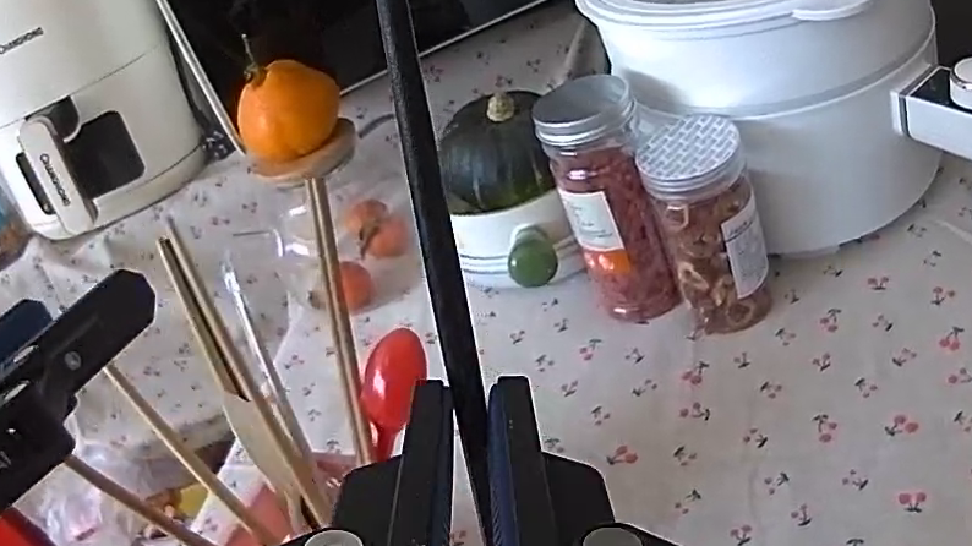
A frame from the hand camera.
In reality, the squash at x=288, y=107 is 3.0 in wide.
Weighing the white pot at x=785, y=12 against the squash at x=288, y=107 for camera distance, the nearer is the white pot.
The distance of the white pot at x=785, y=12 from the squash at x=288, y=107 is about 13.3 in.
